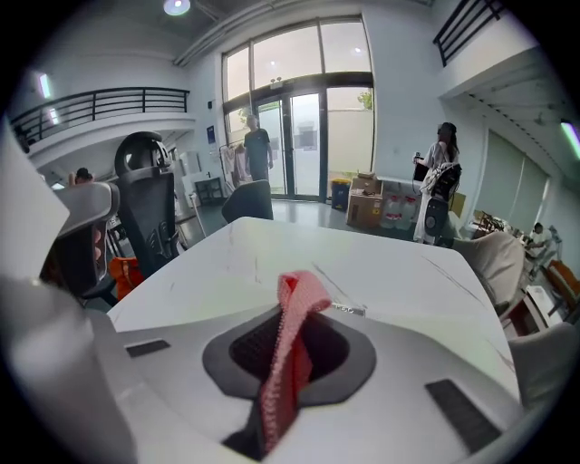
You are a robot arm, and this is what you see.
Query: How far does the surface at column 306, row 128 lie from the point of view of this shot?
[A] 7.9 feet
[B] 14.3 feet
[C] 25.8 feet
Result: A
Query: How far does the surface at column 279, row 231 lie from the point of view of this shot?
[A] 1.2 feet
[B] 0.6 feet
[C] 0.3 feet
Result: A
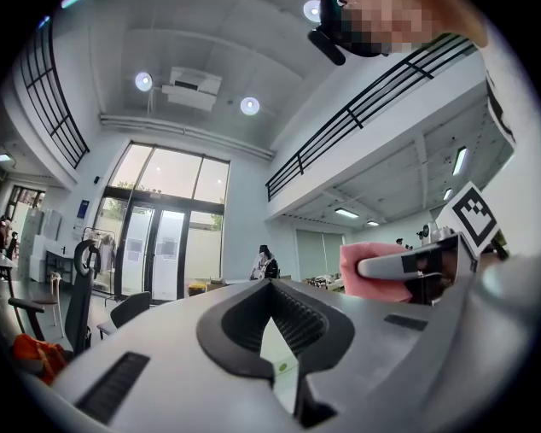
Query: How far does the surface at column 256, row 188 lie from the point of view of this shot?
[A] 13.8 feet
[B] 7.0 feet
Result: A
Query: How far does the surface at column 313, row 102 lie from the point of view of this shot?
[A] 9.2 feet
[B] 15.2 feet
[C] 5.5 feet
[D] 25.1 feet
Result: A
